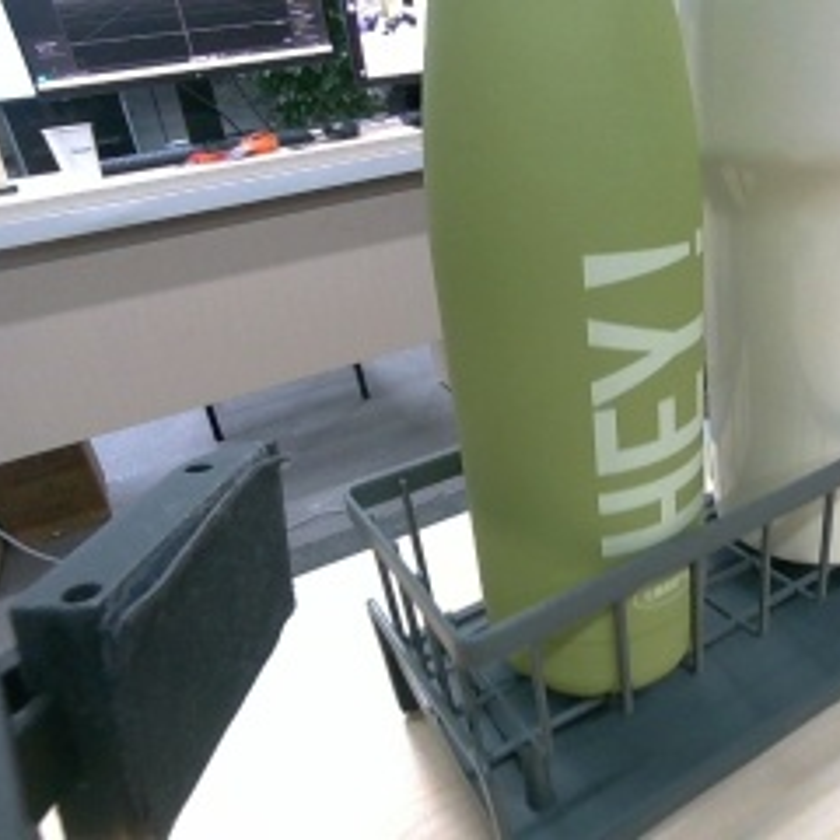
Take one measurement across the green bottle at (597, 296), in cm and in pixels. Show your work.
Physical span ≈ 6.5 cm
Endpoints: (437, 312), (702, 287)
Apparent span = √((702 − 437)² + (312 − 287)²) = 266 px
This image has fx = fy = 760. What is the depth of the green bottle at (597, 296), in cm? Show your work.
Distance from the camera = focal length × physical span / apparent span = 760 × 6.5 / 266 = 18.6 cm
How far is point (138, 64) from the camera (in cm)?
155.9
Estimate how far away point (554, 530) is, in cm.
19.5
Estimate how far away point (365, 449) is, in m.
1.950
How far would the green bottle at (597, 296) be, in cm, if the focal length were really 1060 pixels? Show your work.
Distance from the camera = focal length × physical span / apparent span = 1060 × 6.5 / 266 = 25.9 cm
